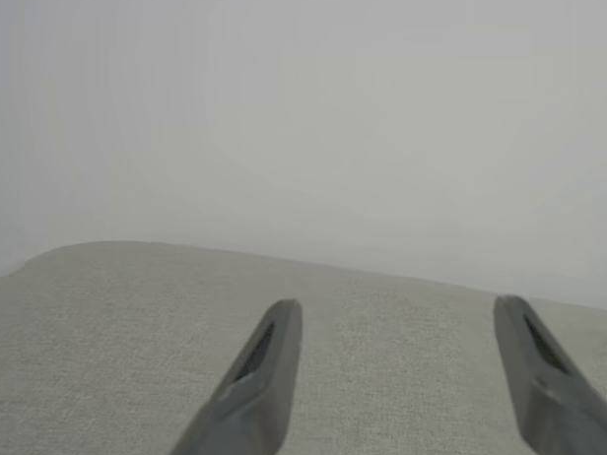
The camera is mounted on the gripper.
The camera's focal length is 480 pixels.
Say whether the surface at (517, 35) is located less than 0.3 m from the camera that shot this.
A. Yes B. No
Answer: B.
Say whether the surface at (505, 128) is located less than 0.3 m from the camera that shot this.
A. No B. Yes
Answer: A.
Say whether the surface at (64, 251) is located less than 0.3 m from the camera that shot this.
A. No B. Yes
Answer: A.
